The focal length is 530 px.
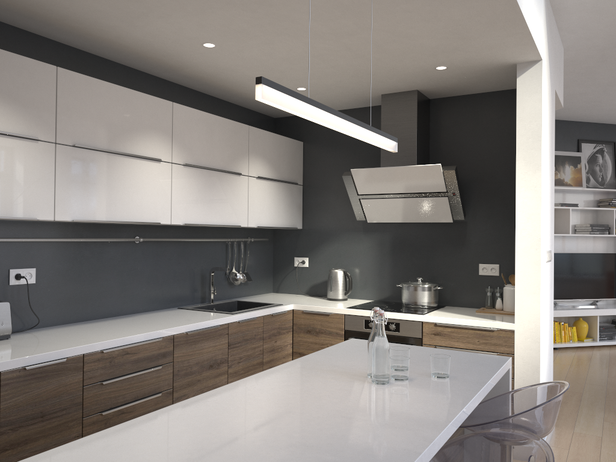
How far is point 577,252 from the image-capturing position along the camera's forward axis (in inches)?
285

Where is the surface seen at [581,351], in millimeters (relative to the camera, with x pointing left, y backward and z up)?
(-3378, -6591, -1490)

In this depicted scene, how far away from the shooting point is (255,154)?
4.23m

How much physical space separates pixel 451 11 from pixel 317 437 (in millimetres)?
2133

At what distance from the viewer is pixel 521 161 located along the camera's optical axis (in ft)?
11.0

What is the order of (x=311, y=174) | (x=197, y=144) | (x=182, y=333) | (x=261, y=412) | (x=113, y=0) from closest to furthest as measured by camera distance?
1. (x=261, y=412)
2. (x=113, y=0)
3. (x=182, y=333)
4. (x=197, y=144)
5. (x=311, y=174)

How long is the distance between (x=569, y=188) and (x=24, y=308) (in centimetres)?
637

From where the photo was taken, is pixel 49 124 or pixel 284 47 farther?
pixel 284 47

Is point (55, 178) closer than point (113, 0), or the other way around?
point (113, 0)

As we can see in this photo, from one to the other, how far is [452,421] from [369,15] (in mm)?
1991

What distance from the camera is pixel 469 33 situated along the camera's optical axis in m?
2.90

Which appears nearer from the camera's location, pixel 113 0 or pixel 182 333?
pixel 113 0

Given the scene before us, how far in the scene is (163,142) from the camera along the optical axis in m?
3.39

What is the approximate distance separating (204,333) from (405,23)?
2.13 metres

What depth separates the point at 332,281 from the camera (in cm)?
446

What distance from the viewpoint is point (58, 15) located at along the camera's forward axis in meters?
2.72

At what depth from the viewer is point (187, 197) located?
11.7 feet

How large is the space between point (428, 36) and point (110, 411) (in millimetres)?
2598

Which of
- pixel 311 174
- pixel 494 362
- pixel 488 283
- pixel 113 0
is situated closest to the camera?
pixel 494 362

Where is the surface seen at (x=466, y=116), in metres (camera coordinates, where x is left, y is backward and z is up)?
(-1.23, -4.14, 0.89)

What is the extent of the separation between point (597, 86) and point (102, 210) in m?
5.15

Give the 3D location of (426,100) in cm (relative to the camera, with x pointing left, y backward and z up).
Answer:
(-94, -421, 103)

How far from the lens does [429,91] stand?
13.3 feet
